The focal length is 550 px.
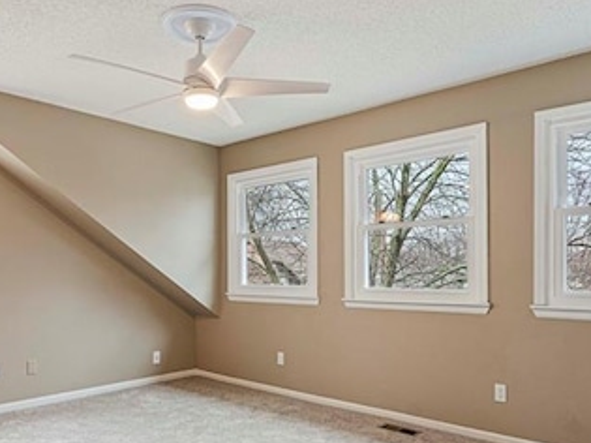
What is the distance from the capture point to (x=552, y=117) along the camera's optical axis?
3.88 metres

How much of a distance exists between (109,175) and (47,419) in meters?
2.17

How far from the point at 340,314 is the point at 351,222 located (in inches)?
32.8

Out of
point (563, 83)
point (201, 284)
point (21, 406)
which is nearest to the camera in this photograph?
point (563, 83)

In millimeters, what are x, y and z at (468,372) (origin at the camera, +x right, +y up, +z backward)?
(1274, -1134, -4127)

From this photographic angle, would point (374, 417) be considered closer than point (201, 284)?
Yes

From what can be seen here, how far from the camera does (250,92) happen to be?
3272 millimetres

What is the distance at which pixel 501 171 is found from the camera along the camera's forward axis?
4.11m

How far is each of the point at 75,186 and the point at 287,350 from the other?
248cm

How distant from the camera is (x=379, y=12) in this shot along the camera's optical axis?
3.12m

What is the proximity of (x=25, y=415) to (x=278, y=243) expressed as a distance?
2800 mm

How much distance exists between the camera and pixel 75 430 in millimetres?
4015

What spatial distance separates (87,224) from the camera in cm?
505

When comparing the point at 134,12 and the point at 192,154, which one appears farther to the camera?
the point at 192,154

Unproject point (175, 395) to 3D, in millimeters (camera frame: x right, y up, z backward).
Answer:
(-1167, -1681, -5182)

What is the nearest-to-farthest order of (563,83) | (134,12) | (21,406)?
1. (134,12)
2. (563,83)
3. (21,406)

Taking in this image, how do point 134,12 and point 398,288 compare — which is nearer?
point 134,12

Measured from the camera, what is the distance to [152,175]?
17.8ft

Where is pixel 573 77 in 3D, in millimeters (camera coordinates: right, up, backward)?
(1809, 926, -3836)

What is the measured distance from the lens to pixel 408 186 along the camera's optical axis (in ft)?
15.6

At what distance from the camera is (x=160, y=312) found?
587cm

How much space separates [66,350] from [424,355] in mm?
3216

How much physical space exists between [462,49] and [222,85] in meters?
1.59
